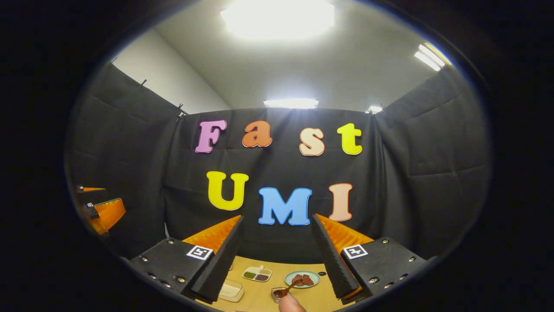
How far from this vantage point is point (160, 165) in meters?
0.88

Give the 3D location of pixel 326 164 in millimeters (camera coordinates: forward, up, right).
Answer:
(937, -46, 337)

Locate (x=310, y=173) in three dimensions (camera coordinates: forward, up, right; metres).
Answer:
(0.926, -0.115, 0.224)

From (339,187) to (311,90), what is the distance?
2361mm

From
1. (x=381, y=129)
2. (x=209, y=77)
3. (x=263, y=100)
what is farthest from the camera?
(x=263, y=100)

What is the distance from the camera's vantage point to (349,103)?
255.6 centimetres

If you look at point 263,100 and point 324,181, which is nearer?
point 324,181

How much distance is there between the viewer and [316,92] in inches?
96.40

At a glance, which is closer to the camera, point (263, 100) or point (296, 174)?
point (296, 174)

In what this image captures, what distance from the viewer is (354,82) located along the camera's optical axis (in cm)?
188.5

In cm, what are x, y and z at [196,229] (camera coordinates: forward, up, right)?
(84.0, -63.5, -65.4)

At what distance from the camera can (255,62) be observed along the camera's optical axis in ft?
5.72

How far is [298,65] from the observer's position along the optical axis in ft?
5.86

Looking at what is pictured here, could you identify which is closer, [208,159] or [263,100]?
[208,159]

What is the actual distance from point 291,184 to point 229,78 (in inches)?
98.42

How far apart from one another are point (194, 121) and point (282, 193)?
105.9cm

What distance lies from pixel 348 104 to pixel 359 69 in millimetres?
1132

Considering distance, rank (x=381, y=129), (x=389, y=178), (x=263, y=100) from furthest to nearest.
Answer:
(x=263, y=100) → (x=381, y=129) → (x=389, y=178)

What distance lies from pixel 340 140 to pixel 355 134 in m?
0.16

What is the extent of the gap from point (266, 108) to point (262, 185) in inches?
28.46

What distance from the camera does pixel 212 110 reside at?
8.114 feet

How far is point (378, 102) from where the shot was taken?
2230mm

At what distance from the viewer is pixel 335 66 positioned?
5.380 feet
